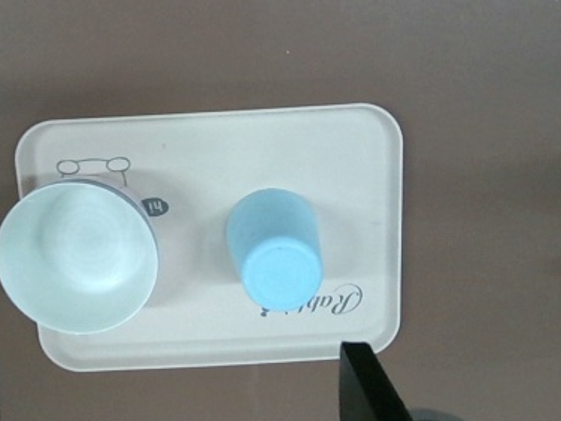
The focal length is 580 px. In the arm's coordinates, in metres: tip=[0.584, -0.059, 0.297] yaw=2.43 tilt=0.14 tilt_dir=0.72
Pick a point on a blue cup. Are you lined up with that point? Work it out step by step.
Blue cup: pixel (278, 250)
Going straight down, the gripper lands at: (201, 127)
Offset right in the image: about 0.052 m
Offset up in the image: about -0.067 m
Image right, in the arm's axes = (cos(yaw), sin(yaw)) = (cos(2.43), sin(2.43)) = (-0.757, 0.653)
Image up, in the arm's axes = (-sin(yaw), cos(yaw)) = (-0.653, -0.757)
Move = offset right * image right + offset up * image up = 0.052 * (-0.757, 0.653) + (-0.067) * (-0.653, -0.757) = (0.004, 0.085) m
New position = tip + move = (0.584, -0.059) + (0.004, 0.085) = (0.588, 0.026) m
Length of the move = sqrt(0.004^2 + 0.085^2) = 0.085 m
Lined up (within 0.02 m)? 0.085 >= 0.02, so no
